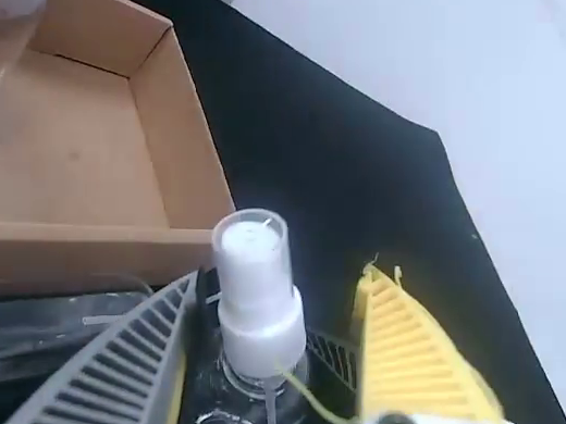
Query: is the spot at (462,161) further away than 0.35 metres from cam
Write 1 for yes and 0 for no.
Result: 1
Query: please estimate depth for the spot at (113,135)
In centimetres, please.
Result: Depth: 30.7 centimetres.
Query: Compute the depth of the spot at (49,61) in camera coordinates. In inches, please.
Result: The depth is 11.8 inches.
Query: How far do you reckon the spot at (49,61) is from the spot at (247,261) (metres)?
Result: Roughly 0.251 metres in a straight line.
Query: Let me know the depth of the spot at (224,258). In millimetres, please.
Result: Approximately 119 millimetres.
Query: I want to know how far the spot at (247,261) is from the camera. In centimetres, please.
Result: 11.7 centimetres from the camera.
